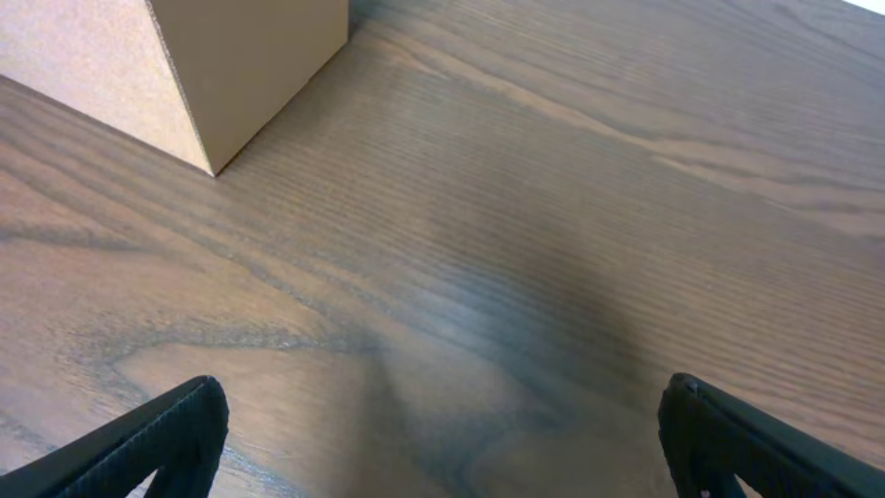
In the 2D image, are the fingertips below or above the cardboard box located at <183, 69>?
below
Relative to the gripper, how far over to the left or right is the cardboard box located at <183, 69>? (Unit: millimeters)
left 101 millimetres
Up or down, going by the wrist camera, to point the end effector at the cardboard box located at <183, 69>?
up
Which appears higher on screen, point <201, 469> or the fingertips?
the fingertips
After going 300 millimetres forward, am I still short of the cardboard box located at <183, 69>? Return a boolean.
false
